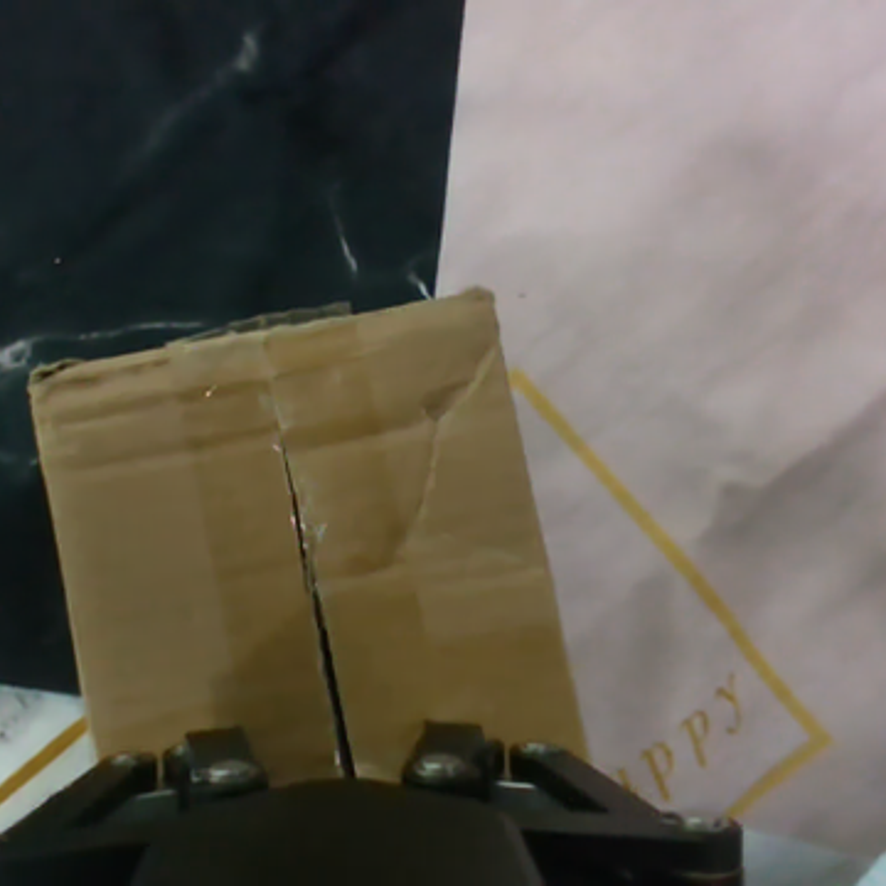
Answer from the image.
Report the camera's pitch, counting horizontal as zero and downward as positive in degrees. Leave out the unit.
85
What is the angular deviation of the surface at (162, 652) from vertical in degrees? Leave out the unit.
86
